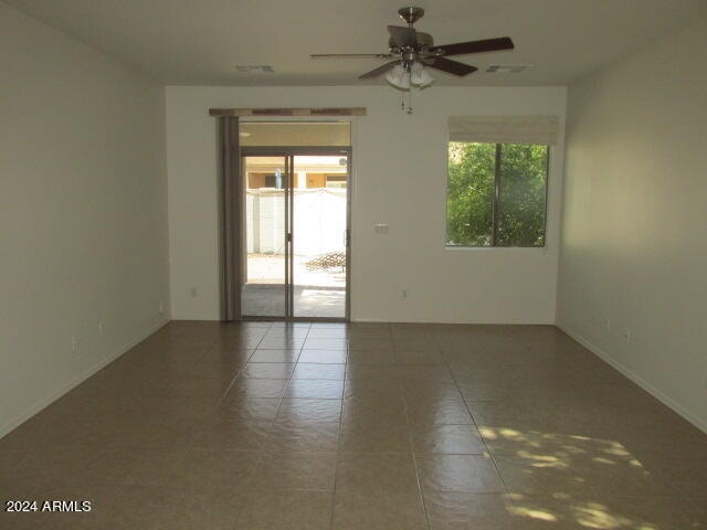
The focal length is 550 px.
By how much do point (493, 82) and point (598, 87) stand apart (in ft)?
3.33

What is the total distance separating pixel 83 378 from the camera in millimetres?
4199

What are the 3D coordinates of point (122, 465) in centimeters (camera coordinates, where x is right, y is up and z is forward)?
(-122, -106, 290)

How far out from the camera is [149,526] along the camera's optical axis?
239 centimetres

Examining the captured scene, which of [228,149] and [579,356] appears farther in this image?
[228,149]

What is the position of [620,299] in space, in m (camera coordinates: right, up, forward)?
(2.22, -0.29, 4.57)

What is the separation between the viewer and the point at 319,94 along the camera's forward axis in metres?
5.94

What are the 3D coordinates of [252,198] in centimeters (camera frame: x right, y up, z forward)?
(-114, 75, 619)

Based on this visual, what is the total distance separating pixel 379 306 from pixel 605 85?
314cm

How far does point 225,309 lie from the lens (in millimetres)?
6266

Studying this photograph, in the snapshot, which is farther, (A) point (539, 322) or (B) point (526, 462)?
(A) point (539, 322)

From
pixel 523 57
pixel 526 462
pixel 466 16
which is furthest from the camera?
pixel 523 57

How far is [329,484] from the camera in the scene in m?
2.75

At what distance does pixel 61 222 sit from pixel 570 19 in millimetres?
3752

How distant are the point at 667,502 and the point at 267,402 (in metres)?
2.41

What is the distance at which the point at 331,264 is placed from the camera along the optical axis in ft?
20.8

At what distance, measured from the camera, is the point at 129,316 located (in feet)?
16.7

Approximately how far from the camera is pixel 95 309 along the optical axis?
14.5 feet

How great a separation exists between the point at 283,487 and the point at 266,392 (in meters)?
1.34

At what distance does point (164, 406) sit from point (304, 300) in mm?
2858

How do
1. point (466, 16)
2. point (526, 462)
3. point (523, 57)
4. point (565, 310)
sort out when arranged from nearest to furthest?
point (526, 462) < point (466, 16) < point (523, 57) < point (565, 310)

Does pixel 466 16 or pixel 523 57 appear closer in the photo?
pixel 466 16

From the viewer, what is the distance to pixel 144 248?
5434 mm
